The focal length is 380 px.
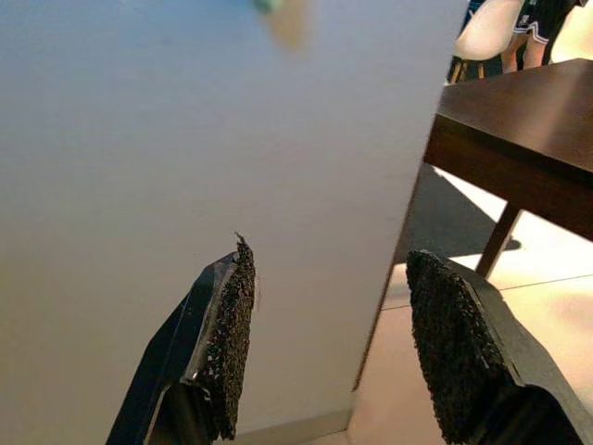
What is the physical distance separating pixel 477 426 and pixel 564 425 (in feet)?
0.050

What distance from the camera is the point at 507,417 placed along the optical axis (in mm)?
69

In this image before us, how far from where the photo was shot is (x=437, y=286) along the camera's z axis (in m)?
0.092

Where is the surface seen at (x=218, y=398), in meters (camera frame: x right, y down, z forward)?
(-0.015, 0.034, 0.070)

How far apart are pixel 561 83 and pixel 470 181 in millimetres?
518

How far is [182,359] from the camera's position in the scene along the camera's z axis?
0.068 meters

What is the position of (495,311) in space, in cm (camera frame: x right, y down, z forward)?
(4.1, 1.9, 7.8)

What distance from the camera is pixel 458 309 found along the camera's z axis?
0.081 m

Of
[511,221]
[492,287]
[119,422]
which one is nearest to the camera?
[119,422]

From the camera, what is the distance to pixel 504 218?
91.3 cm

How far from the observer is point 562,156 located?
17.44 inches

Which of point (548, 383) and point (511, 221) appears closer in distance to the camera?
point (548, 383)

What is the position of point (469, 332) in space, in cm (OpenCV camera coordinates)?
(3.5, 2.3, 7.5)

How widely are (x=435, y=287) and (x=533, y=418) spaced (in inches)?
1.31

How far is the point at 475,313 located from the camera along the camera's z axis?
7.7 centimetres

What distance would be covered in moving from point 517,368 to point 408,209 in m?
0.435

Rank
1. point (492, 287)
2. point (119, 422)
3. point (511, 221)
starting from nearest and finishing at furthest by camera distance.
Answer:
1. point (119, 422)
2. point (492, 287)
3. point (511, 221)

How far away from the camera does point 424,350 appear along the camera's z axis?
0.096 m

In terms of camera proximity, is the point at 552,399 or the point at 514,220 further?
the point at 514,220

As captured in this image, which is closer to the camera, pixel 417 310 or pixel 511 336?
pixel 511 336

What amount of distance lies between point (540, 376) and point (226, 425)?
0.061m

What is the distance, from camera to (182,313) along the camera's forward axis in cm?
8.1

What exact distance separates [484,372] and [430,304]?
0.027 m
